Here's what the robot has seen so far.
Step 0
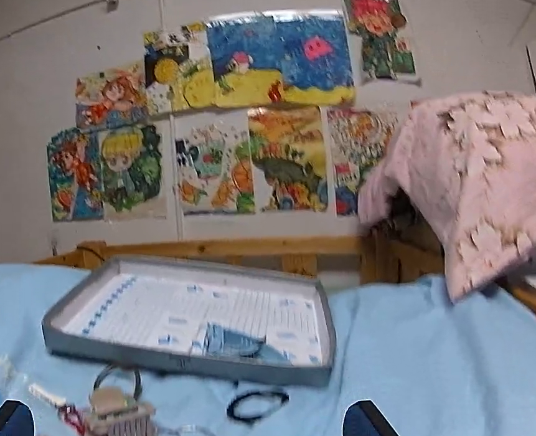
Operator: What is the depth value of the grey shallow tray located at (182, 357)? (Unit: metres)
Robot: The z-distance from the camera to the grey shallow tray located at (182, 357) is 0.4 m.
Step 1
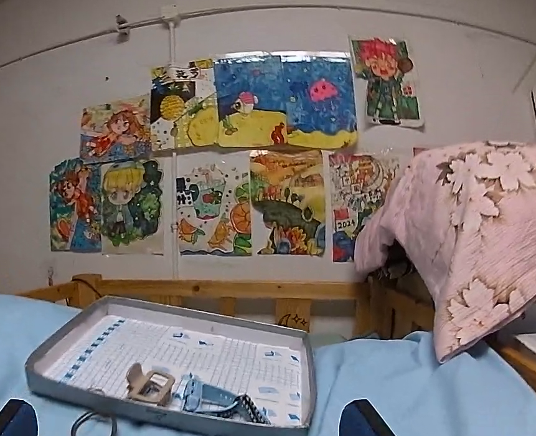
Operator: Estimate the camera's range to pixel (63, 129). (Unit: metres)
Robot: The distance between the lens and pixel (63, 129) is 1.4 m.
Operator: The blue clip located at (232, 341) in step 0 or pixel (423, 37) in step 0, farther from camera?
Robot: Between the blue clip located at (232, 341) in step 0 and pixel (423, 37) in step 0, the one lying at greater depth is pixel (423, 37) in step 0.
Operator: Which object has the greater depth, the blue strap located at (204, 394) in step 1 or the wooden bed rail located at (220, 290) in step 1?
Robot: Given the blue strap located at (204, 394) in step 1 and the wooden bed rail located at (220, 290) in step 1, the farther one from the lens is the wooden bed rail.
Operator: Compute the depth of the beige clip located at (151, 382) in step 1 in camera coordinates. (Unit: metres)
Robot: Measured from the camera, the beige clip located at (151, 382) in step 1 is 0.4 m away.
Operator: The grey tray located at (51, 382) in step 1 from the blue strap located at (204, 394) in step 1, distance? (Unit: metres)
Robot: Going straight from the grey tray located at (51, 382) in step 1 to the blue strap located at (204, 394) in step 1 covers 0.2 m.
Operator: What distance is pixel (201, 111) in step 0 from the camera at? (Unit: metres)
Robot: By my estimate, pixel (201, 111) in step 0 is 1.3 m from the camera.
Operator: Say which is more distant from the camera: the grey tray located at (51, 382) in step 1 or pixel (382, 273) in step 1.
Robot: Comparing the grey tray located at (51, 382) in step 1 with pixel (382, 273) in step 1, the object at greater depth is pixel (382, 273) in step 1.
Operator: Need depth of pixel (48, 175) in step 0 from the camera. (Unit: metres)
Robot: The camera sees pixel (48, 175) in step 0 at a depth of 1.4 m.
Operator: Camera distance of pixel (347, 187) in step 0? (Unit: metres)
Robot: The camera is separated from pixel (347, 187) in step 0 by 1.3 m.
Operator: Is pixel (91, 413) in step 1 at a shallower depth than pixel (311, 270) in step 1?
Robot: Yes
